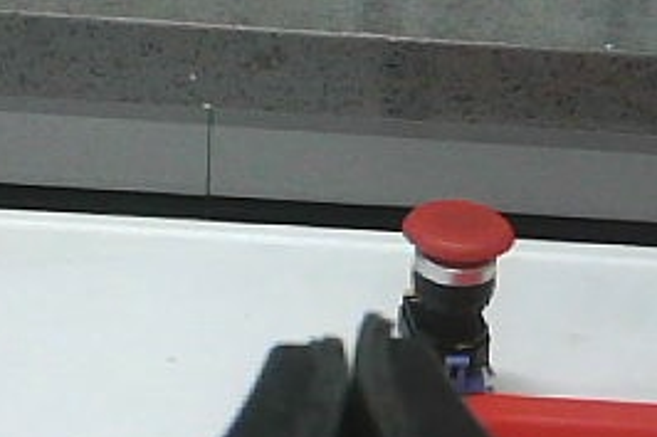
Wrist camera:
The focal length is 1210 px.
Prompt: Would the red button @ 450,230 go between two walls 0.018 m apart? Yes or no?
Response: No.

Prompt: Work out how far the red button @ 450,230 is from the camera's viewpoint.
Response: 40.9 cm.

